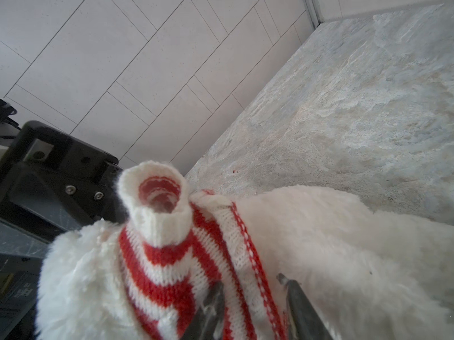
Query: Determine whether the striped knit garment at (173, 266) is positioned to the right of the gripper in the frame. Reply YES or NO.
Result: NO
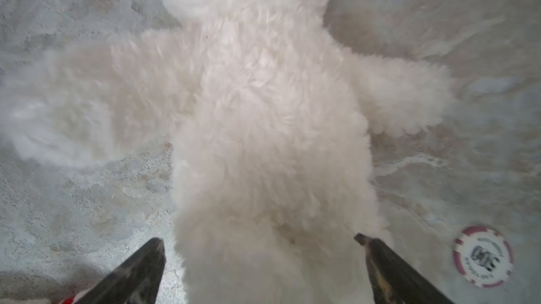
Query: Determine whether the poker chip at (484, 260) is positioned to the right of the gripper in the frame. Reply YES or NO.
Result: YES
